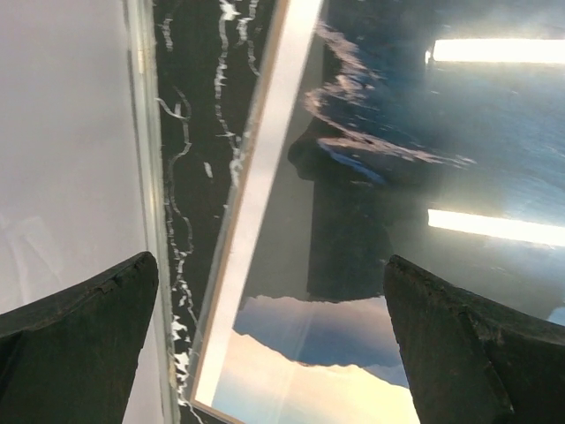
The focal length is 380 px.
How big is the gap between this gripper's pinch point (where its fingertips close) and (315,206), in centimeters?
9.7

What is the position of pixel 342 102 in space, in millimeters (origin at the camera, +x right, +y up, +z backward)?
(34, 61, -216)

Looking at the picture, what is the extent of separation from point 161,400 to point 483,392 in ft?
1.14

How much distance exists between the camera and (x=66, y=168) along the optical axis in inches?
9.85

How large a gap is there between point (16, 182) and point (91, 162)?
0.06 m

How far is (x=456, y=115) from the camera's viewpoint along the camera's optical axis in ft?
0.66

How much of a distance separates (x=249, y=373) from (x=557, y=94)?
270 millimetres

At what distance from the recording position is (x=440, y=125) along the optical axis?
0.673 feet

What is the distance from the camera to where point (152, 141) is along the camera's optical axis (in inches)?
10.23

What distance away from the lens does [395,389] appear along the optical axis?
0.872ft

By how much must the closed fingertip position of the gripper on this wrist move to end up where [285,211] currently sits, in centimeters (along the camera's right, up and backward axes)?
(0.7, 1.9, -9.8)

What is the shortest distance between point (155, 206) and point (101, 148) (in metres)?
0.06

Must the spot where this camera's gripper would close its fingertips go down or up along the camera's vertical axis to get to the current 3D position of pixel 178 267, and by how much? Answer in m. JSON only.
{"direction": "down", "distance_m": 0.023}

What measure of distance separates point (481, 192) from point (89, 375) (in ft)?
0.66

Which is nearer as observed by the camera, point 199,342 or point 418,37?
point 418,37

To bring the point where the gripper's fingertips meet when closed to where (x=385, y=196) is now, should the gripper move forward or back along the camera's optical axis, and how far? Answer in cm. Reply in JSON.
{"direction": "forward", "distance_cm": 7.6}

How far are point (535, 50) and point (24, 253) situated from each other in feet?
0.98

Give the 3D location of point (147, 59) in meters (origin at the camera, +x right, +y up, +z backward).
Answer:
(-0.085, 0.096, -0.240)

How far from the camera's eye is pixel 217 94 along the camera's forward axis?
0.23 meters

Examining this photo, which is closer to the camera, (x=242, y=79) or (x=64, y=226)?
(x=242, y=79)

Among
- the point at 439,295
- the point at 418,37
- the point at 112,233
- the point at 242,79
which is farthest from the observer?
the point at 112,233

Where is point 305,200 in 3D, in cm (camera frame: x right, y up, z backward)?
(1.5, 0.7, -24.1)

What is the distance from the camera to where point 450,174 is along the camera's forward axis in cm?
21.1

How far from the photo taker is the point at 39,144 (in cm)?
22.7

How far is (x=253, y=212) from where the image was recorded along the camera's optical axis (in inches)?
9.98

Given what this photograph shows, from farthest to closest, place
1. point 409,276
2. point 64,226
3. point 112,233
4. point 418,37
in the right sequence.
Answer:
point 112,233 > point 64,226 > point 418,37 > point 409,276

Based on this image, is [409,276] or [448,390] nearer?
[448,390]
